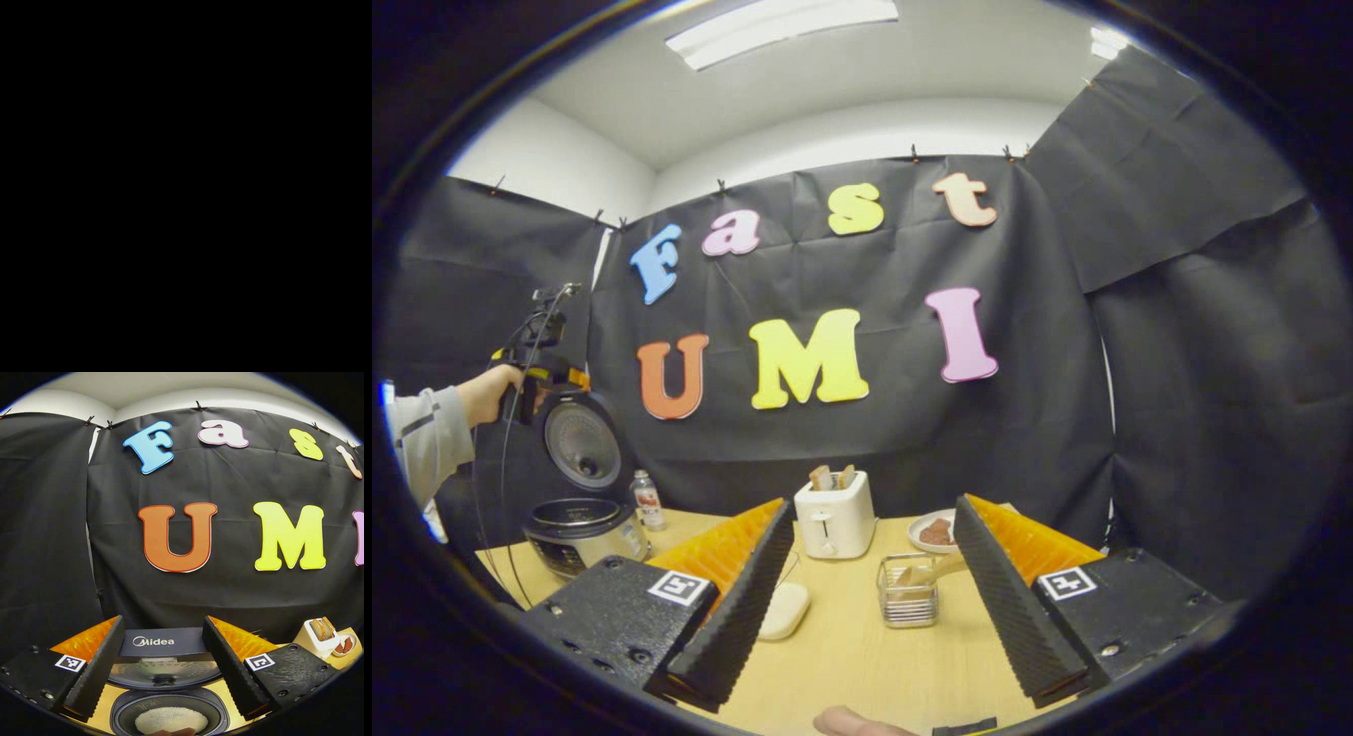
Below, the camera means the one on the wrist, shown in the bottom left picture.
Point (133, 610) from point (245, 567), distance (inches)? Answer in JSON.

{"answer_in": 22.1}

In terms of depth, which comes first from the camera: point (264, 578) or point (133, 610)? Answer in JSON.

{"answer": "point (264, 578)"}

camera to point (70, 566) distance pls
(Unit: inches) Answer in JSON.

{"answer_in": 23.7}

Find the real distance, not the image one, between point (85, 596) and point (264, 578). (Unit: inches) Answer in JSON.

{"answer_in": 31.5}

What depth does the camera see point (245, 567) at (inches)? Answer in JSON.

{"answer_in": 22.9}

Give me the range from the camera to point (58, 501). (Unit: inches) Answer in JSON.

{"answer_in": 21.2}

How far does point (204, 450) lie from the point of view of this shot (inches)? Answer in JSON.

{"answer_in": 23.8}

